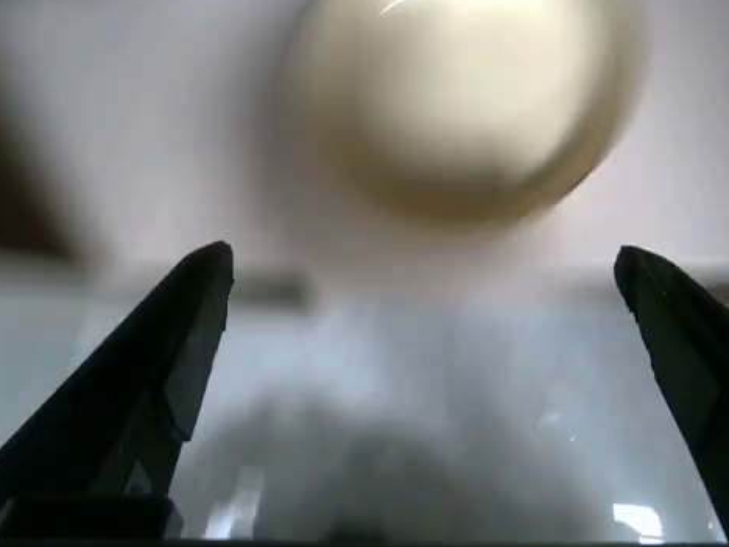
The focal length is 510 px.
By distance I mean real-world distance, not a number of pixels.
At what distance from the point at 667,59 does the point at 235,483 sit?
701 millimetres

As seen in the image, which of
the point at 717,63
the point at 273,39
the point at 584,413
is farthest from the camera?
the point at 584,413

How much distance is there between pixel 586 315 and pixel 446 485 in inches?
10.78

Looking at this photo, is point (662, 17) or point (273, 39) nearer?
point (662, 17)

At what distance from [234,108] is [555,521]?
576 millimetres

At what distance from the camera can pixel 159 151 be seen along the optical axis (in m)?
0.304

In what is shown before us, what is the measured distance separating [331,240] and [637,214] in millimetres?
145

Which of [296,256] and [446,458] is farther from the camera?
[446,458]

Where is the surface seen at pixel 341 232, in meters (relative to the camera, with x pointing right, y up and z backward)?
(-0.011, 0.021, -0.263)

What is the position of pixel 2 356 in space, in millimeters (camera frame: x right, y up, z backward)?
(-485, -111, -711)

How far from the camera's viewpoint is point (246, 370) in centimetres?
73.0

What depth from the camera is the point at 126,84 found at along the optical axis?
0.313 m

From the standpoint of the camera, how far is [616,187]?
0.224m

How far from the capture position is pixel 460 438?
0.638 metres

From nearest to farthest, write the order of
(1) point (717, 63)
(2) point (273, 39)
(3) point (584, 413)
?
(1) point (717, 63)
(2) point (273, 39)
(3) point (584, 413)

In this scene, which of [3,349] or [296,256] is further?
[3,349]

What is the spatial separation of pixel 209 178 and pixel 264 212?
4.2cm

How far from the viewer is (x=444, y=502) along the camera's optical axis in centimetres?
63.6

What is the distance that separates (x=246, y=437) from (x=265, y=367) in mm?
100

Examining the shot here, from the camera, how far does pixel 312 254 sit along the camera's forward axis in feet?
0.873

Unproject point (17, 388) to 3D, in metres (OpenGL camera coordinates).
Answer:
(-0.480, -0.160, -0.734)

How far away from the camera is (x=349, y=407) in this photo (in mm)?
683

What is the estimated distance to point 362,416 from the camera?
677 millimetres
